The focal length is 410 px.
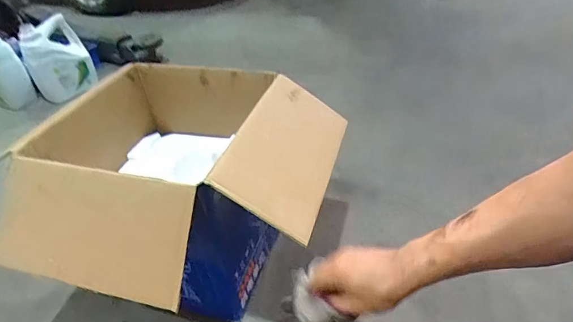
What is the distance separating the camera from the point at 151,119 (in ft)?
3.300

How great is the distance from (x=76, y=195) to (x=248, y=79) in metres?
0.406

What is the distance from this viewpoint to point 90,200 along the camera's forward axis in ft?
2.021

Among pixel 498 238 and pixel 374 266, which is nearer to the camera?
pixel 498 238

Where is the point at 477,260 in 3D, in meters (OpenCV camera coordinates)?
(0.197, 0.103, 0.423)

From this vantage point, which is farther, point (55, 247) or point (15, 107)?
point (15, 107)

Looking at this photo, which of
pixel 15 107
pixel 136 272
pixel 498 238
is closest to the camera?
pixel 498 238

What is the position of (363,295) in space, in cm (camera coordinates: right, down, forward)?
(8.7, 15.2, 46.6)

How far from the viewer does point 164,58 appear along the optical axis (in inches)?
67.97

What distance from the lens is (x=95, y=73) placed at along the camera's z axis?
5.349 ft

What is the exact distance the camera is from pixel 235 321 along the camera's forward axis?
794 mm

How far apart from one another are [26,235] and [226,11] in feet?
6.656

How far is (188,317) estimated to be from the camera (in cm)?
79.5

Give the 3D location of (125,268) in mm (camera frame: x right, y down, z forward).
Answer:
(-235, 158, 604)

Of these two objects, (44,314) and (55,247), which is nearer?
(55,247)

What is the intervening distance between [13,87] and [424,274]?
1.653 m

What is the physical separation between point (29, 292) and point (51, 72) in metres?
0.937

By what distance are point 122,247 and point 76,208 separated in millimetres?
94

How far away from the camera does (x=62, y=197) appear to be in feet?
2.036

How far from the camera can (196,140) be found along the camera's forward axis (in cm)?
98.2

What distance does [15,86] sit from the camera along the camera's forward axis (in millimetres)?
1537

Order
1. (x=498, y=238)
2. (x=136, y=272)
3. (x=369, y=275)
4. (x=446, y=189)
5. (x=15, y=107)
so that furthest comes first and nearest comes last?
(x=15, y=107) > (x=446, y=189) > (x=136, y=272) > (x=369, y=275) > (x=498, y=238)

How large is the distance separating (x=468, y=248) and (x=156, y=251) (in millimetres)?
414
